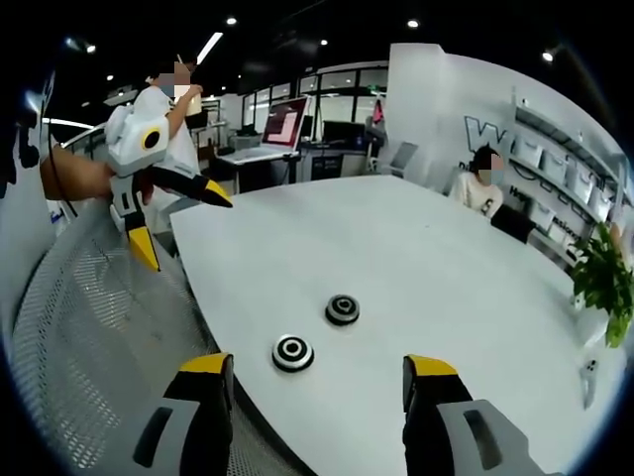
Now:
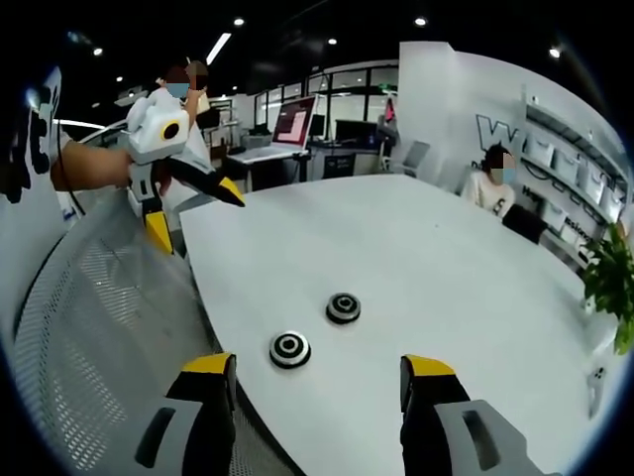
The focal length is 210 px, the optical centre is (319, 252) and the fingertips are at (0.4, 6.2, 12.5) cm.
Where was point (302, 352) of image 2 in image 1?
[306, 355]
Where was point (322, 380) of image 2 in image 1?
[324, 383]
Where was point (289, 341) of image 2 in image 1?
[292, 345]
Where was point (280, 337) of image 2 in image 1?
[283, 341]
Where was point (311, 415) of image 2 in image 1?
[318, 417]
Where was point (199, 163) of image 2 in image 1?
[182, 168]
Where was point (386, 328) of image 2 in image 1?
[384, 329]
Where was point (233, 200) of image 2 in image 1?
[221, 203]
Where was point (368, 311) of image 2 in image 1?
[366, 312]
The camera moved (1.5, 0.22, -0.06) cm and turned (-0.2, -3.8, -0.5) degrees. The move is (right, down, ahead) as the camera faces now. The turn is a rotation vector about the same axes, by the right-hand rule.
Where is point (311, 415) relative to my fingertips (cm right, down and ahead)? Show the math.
Match in image 1: (318, 417)
Lens distortion: too large to triangulate
Depth by eye ≈ 15.6 cm
Right of the camera ≈ -0.7 cm
Down from the camera ≈ 15.5 cm
Offset = (right, down, depth) - fingertips = (-0.7, 15.5, 15.6) - (0.4, 6.2, 12.5) = (-1.1, 9.3, 3.1) cm
If I closed now, would that point be between the fingertips? no
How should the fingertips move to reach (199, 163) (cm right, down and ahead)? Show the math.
Match in image 1: (182, 168)
Lens distortion: too large to triangulate
Depth by eye ≈ 22.4 cm
Right of the camera ≈ -15.6 cm
Down from the camera ≈ -11.6 cm
Offset = (right, down, depth) - fingertips = (-15.6, -11.6, 22.4) - (0.4, 6.2, 12.5) = (-16.0, -17.8, 9.9) cm
If I closed now, would that point be between the fingertips? no
